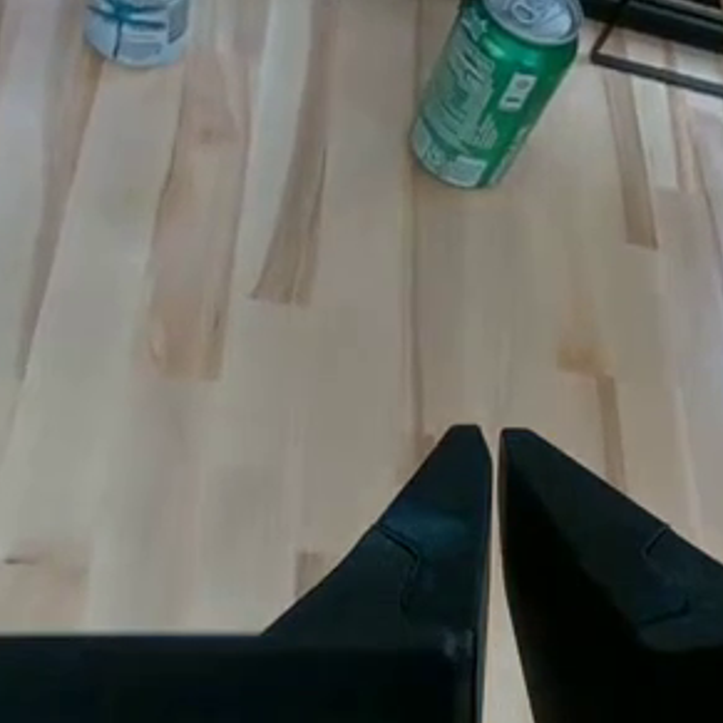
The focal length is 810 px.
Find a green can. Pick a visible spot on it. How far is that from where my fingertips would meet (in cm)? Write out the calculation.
Where the fingertips would meet: at (510, 467), depth ~ 10.9 cm
Green can: at (505, 60), depth ~ 39.9 cm
Ahead = object depth - fingertip depth = 39.9 - 10.9 = 29.0 cm
Right of the fingertips ~ 2.6 cm
Down from the fingertips ~ -15.1 cm
Distance = sqrt(ahead**2 + right**2 + down**2) = sqrt(29.0**2 + 2.6**2 + (-15.1)**2) = 32.8 cm
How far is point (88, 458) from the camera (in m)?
0.36
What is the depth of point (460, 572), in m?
0.07
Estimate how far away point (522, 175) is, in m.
0.52
